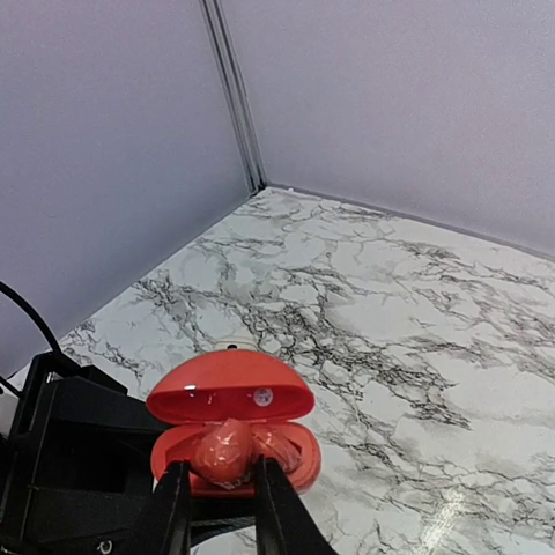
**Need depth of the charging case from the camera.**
Somewhere near 10.8 centimeters.

